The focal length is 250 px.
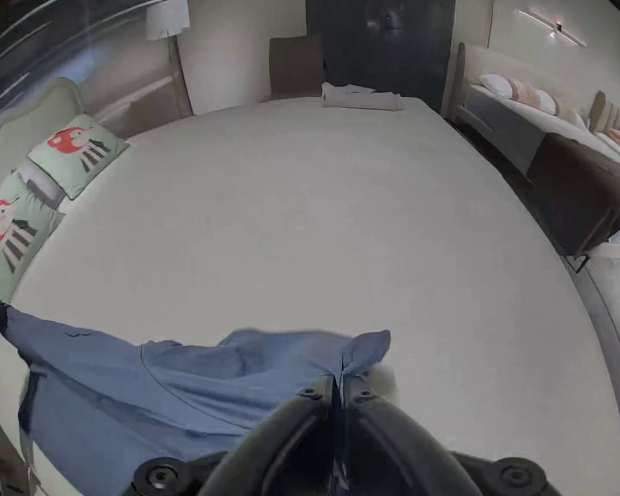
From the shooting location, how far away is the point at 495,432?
15.2 cm

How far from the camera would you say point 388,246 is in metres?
0.340

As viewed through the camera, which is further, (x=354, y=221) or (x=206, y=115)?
(x=206, y=115)

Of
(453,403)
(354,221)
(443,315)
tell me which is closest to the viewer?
(453,403)

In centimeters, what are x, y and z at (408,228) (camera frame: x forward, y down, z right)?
(36.2, -3.2, 15.3)

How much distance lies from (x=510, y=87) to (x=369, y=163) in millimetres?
2312

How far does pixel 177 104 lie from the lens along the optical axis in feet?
6.706

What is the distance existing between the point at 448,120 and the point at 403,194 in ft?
8.693

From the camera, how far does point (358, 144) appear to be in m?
0.589

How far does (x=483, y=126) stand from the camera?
1613mm

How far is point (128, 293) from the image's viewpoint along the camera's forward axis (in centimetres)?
33.6

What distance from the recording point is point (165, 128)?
42.11 inches

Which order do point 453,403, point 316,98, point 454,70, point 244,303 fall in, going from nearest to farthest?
point 453,403 < point 244,303 < point 316,98 < point 454,70

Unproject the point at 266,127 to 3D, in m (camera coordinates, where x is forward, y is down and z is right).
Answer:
(0.747, -0.394, -0.152)

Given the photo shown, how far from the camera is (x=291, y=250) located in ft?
1.159

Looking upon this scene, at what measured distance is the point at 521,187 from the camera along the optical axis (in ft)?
3.953

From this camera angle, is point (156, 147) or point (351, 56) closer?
point (156, 147)

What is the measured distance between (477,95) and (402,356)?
2539mm

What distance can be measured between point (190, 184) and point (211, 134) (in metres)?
0.367

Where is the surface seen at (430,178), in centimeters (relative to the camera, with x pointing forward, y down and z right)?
(46.0, -15.0, 24.4)

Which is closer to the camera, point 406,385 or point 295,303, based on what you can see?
point 406,385

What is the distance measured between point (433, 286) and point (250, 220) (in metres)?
0.302

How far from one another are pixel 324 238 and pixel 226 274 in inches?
5.92
